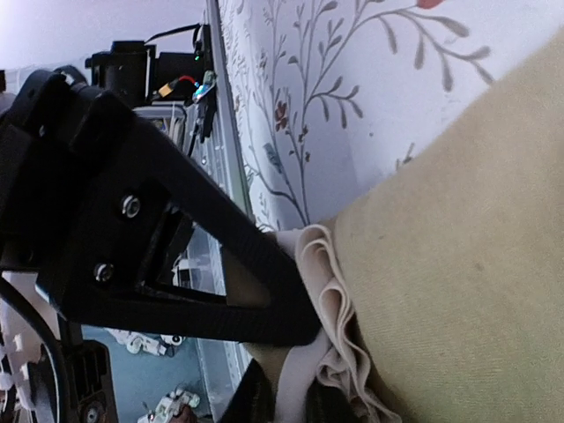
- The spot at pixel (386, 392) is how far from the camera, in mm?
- Close to 64 mm.
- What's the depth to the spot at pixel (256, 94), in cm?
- The depth is 17.7 cm.
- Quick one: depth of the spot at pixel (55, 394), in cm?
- Maybe 7.2 cm.
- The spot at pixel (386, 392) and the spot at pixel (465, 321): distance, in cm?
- They're about 3.2 cm apart.
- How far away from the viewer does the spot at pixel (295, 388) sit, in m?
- About 0.076 m.
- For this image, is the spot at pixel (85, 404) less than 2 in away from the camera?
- nope
